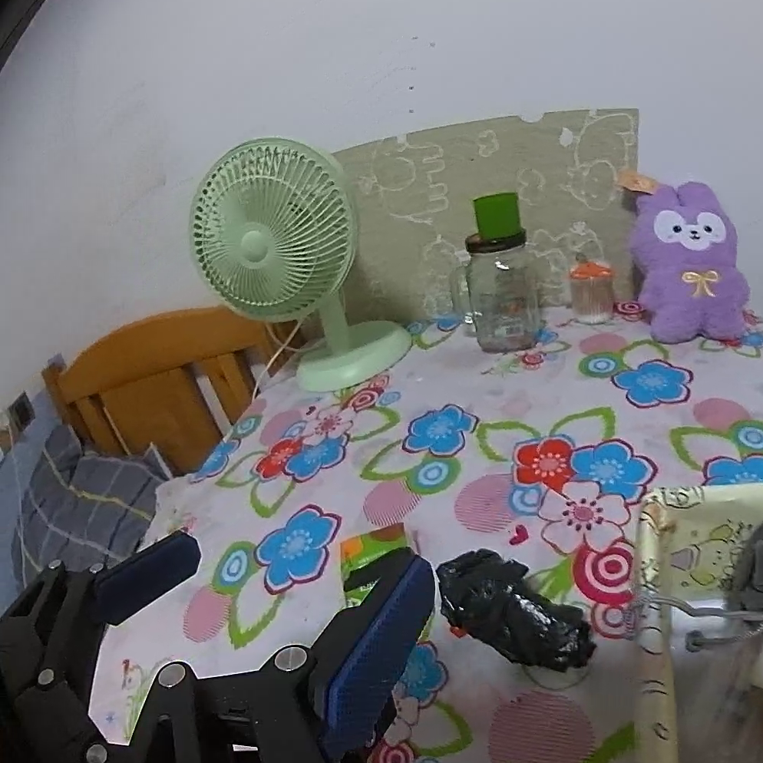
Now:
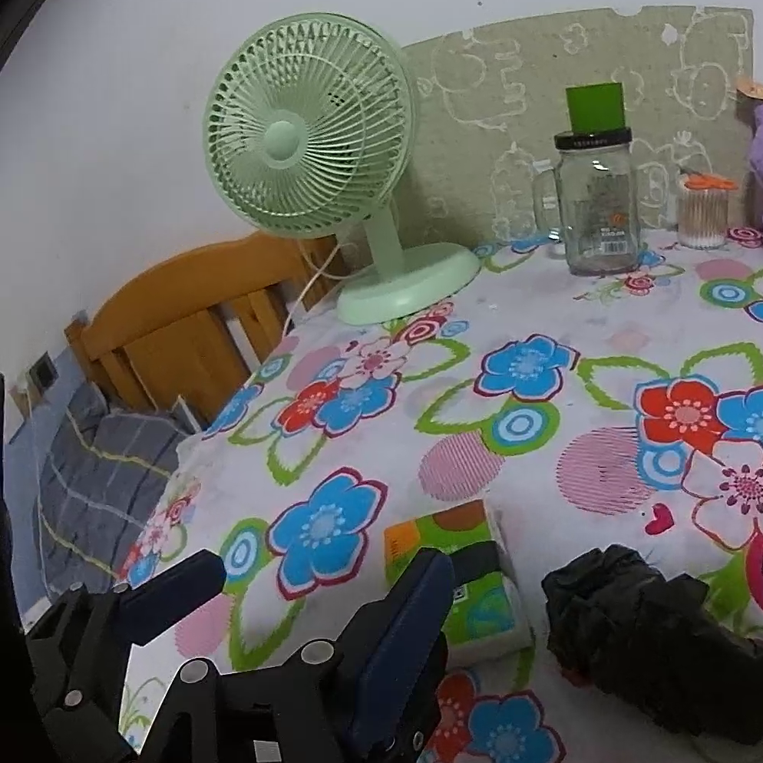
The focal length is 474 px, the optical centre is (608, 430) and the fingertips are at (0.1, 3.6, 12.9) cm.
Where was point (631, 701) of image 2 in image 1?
[490, 645]
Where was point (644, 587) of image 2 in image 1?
[493, 571]
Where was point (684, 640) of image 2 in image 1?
[513, 603]
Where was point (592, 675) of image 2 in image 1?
[464, 627]
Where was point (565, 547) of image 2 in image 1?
[455, 551]
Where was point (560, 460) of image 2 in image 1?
[458, 497]
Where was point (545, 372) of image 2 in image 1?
[453, 434]
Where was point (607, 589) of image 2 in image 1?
[473, 573]
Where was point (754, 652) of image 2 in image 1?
[557, 611]
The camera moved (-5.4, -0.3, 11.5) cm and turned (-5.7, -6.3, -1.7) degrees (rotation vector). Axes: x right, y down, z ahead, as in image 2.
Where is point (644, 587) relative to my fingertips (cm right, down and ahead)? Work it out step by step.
Same point in image 1: (493, 571)
Lens distortion: too large to triangulate
Estimated depth ≈ 16.1 cm
Right of the camera ≈ 1.3 cm
Down from the camera ≈ 5.6 cm
From the fingertips = (right, down, depth) - fingertips = (1.3, 5.6, 16.1) - (0.1, 3.6, 12.9) = (1.2, 2.0, 3.2) cm
Between the fingers? no
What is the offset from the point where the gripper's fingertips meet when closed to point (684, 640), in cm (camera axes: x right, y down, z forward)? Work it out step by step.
Same point in image 1: (513, 603)
Lens distortion: too large to triangulate
Estimated depth ≈ 14.6 cm
Right of the camera ≈ 2.5 cm
Down from the camera ≈ 7.0 cm
From the fingertips = (right, down, depth) - fingertips = (2.5, 7.0, 14.6) - (0.1, 3.6, 12.9) = (2.4, 3.4, 1.7) cm
Between the fingers? no
